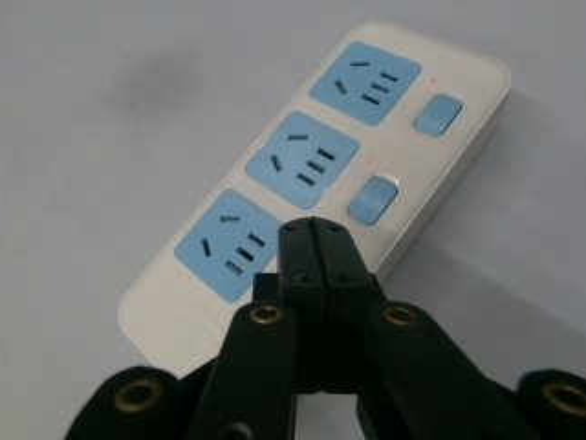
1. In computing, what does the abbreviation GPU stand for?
Graphics processing unit
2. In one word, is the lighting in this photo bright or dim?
Dim
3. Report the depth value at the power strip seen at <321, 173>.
Depth: 14.9 centimetres.
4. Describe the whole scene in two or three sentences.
A white power strip with light blue socket panels and blue switches lies at an angle on a plain pale grey surface. A black gripper with brass-coloured rings at its joints reaches in from the bottom of the view, its jaws closed in front of part of the strip.
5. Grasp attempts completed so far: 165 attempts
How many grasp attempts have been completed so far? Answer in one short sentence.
So far, 165 attempts have been completed.
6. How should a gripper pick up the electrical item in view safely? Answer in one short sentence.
Grip it by the outer sides of its casing, keeping clear of the socket openings.
